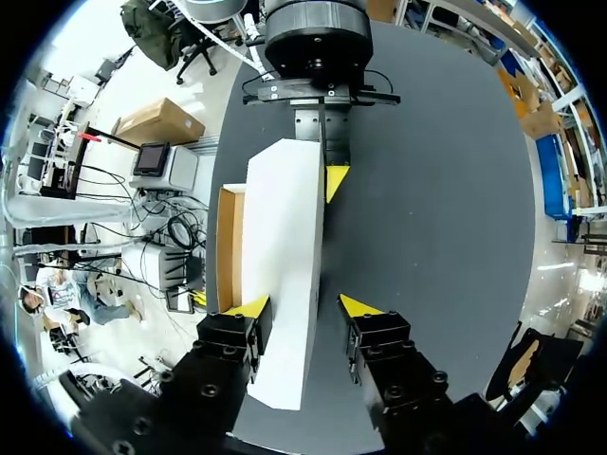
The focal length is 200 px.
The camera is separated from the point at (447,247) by 10.2 inches.
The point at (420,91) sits 10.3 inches from the camera.
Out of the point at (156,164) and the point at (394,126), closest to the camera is the point at (394,126).
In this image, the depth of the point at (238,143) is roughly 11.7 inches.
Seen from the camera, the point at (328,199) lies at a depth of 6.9 inches.
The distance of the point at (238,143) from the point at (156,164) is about 33.3 inches.
